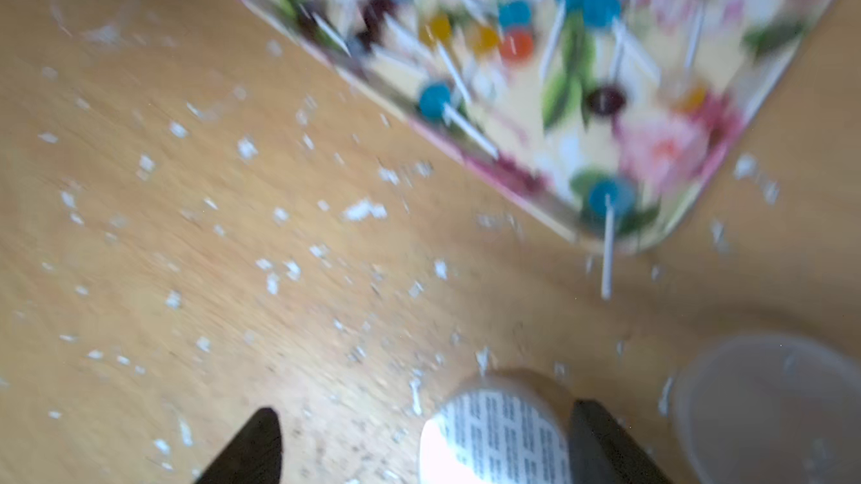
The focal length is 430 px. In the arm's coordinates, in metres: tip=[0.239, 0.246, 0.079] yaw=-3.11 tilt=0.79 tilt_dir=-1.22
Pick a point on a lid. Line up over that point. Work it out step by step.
Lid: pixel (500, 474)
Spot straight below the gripper: (475, 384)
Error right in the picture ≈ 0.007 m
Error up in the picture ≈ -0.026 m
Picture right, in the arm's axes = (cos(yaw), sin(yaw)) = (cos(-3.11), sin(-3.11)) = (-1.000, -0.032)
Picture up, in the arm's axes = (-sin(yaw), cos(yaw)) = (0.032, -1.000)
Move = error right × picture right + error up × picture up = 0.007 × (-1.000, -0.032) + (-0.026) × (0.032, -1.000) = (-0.008, 0.026) m
New position = tip + move = (0.239, 0.246) + (-0.008, 0.026) = (0.231, 0.272) m
Distance to move = √((-0.008)² + 0.026²) = 0.027 m
Lined up to begin with (within 0.02 m)? 0.027 ≥ 0.02, so no
